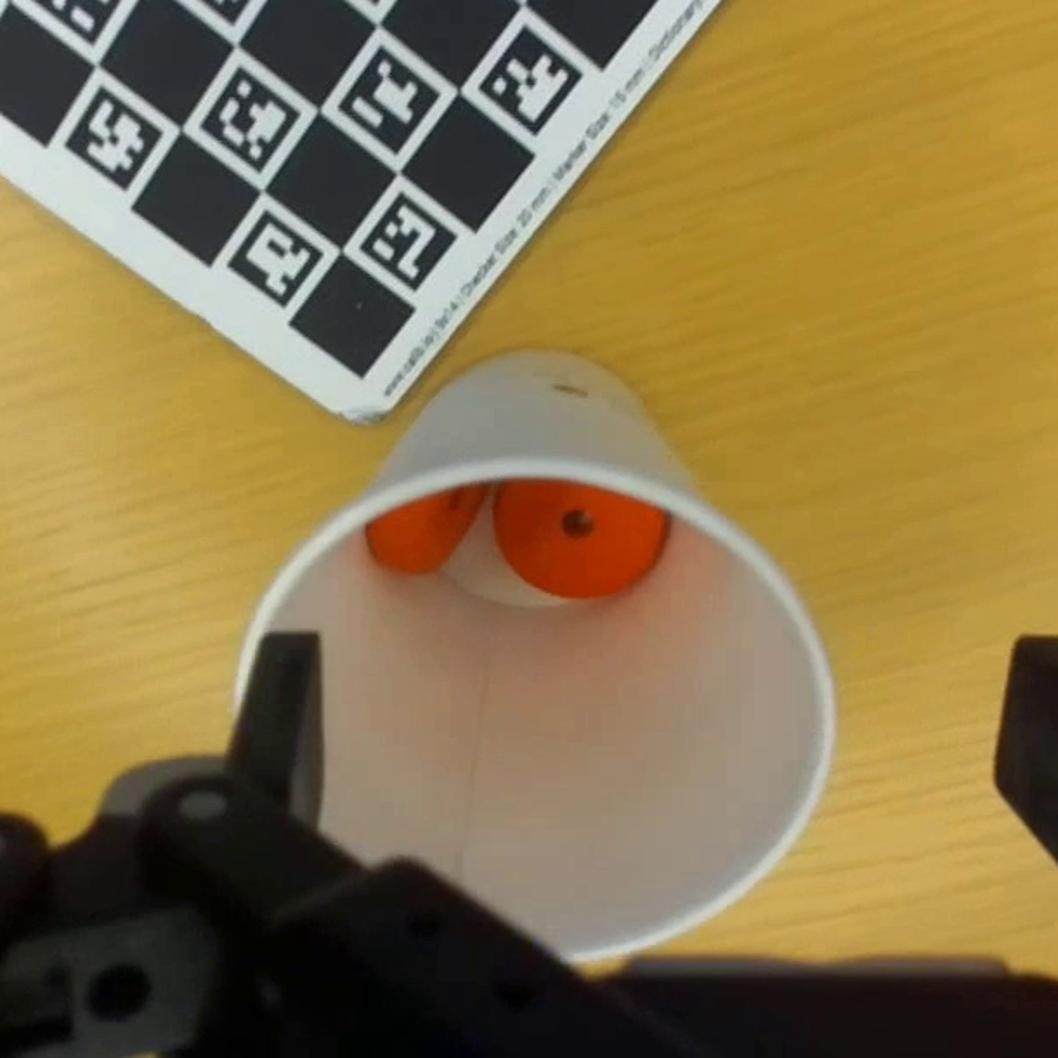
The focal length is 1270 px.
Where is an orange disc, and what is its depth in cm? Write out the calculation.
Pixel: (580, 533)
Edge pixels: (495, 522), (655, 562)
Apparent span = √((655 − 495)² + (562 − 522)²) = 165 px
Actual span ≈ 3.6 cm
Depth = focal length × actual span / apparent span = 1270 × 3.6 / 165 = 27.7 cm
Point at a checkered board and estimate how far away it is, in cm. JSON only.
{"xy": [302, 73], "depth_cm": 25.3}
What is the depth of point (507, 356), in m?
0.279
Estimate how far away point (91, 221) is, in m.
0.267
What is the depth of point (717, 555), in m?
0.251
